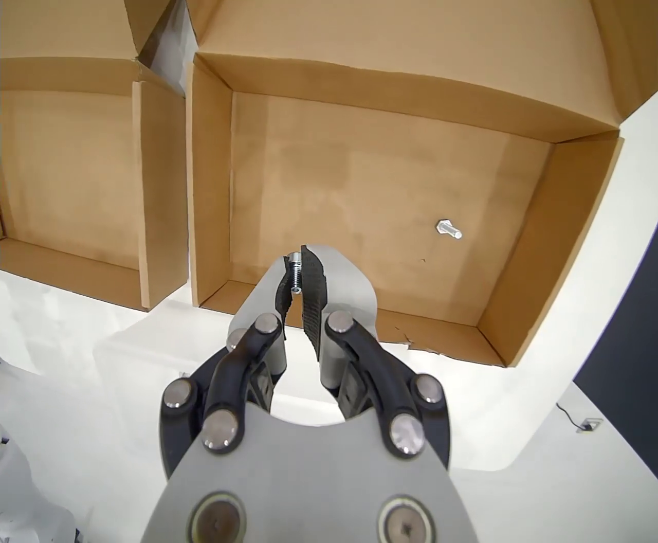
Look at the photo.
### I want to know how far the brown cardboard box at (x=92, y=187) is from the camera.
~278 millimeters.

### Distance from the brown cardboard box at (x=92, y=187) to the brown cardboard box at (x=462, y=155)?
~401 millimeters.

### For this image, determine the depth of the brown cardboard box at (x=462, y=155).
~222 millimeters.

